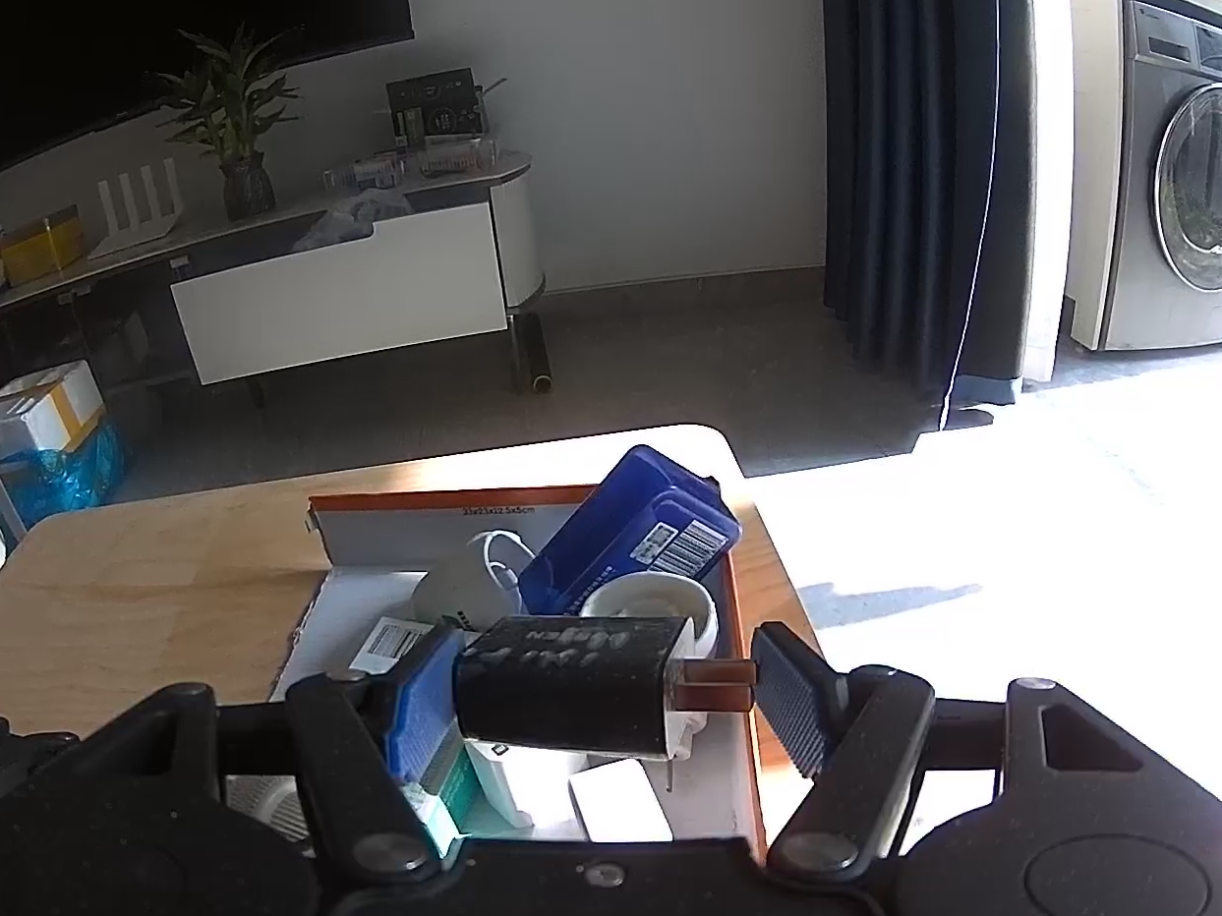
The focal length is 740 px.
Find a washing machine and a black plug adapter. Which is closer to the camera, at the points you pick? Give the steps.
Washing machine: pixel (1210, 207), depth: about 116.6 cm
Black plug adapter: pixel (571, 689), depth: about 11.7 cm
Compare the depths: 11.7 < 116.6
Closer: black plug adapter
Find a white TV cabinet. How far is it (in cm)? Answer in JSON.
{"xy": [345, 296], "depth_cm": 116.4}
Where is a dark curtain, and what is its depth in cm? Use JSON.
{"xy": [915, 70], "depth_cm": 102.7}
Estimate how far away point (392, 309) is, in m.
1.194
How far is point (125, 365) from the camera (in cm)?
138.4
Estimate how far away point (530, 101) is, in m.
1.420
